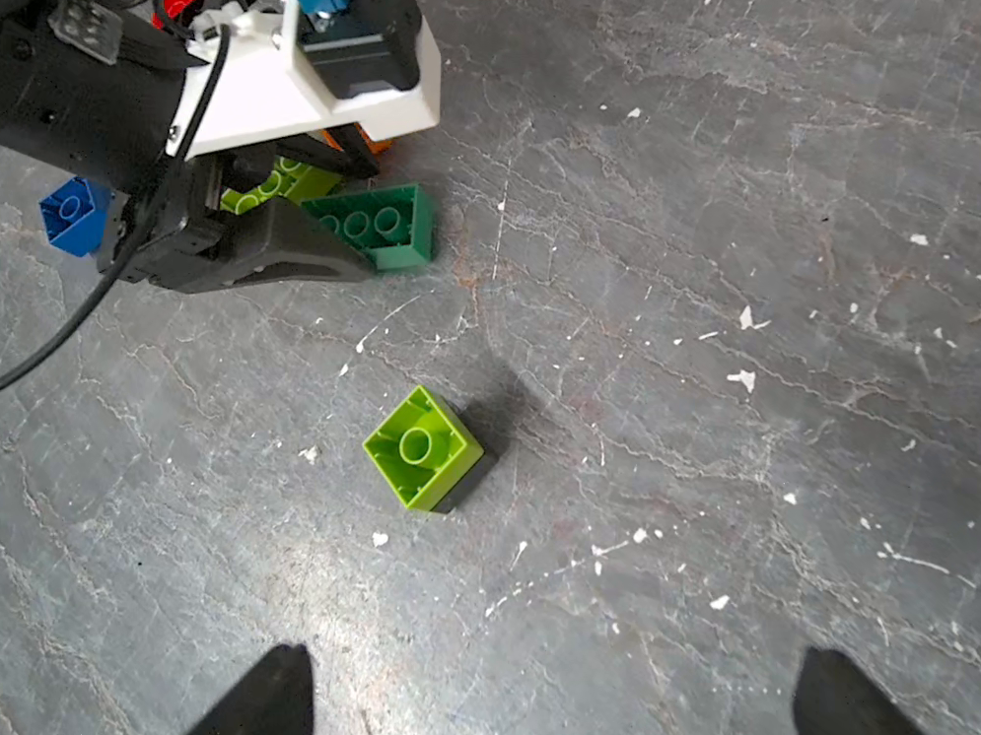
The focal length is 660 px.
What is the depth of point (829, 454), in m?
0.257
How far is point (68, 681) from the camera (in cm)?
30.0
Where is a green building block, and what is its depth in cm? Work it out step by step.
Pixel: (424, 450)
Edges: (388, 418), (455, 485)
Size in the image = sqrt((455 - 388)**2 + (485 - 418)**2) = 95 px
True size ~ 3.8 cm
Depth = focal length * true size / size in the image = 660 * 3.8 / 95 = 26.4 cm
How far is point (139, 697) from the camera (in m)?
0.289
